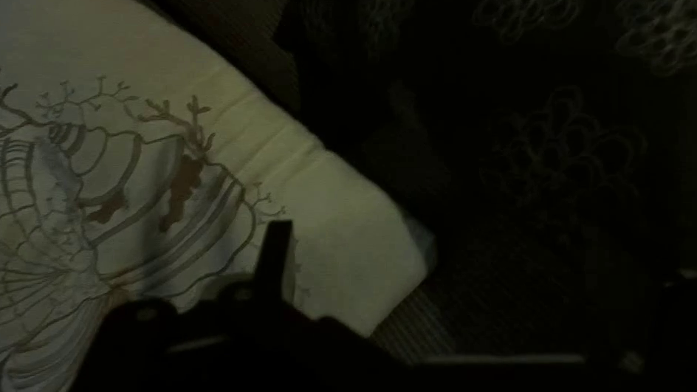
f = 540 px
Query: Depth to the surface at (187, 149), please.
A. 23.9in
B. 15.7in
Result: B. 15.7in
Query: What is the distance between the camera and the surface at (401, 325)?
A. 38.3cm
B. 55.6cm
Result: A. 38.3cm
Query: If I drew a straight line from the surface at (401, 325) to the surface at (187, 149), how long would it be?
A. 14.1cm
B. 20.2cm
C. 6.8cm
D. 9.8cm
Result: B. 20.2cm
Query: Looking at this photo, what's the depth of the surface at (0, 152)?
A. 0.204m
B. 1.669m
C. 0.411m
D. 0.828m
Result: C. 0.411m
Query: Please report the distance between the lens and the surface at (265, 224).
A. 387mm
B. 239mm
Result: A. 387mm
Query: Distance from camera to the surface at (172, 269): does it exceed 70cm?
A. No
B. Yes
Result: A. No
